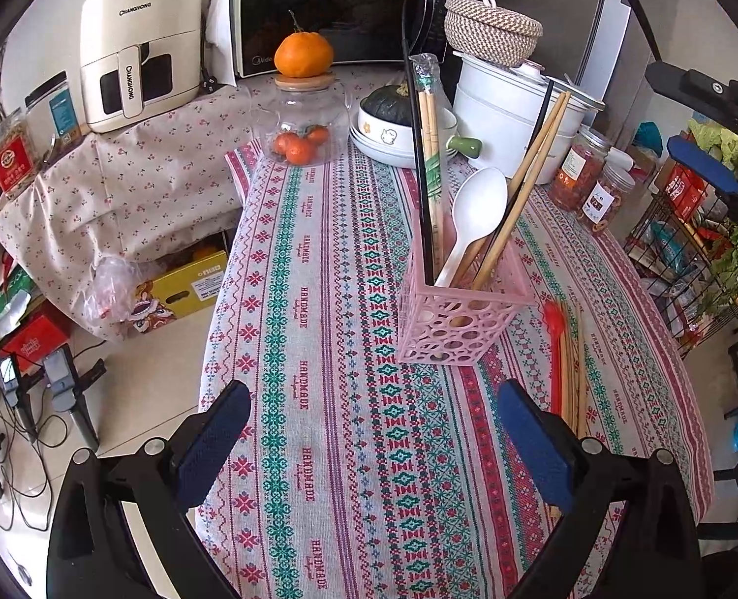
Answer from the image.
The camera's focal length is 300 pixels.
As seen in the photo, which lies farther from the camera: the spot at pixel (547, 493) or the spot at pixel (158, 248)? spot at pixel (158, 248)
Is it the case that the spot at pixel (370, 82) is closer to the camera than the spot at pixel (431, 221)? No
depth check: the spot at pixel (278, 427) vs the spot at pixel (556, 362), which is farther spot at pixel (556, 362)
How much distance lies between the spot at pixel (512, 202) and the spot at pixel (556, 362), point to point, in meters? 0.164
